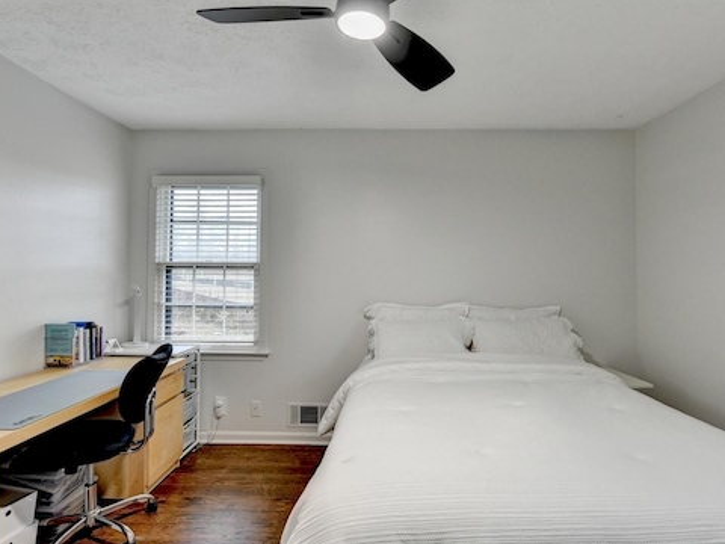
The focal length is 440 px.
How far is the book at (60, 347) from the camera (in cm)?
260.5
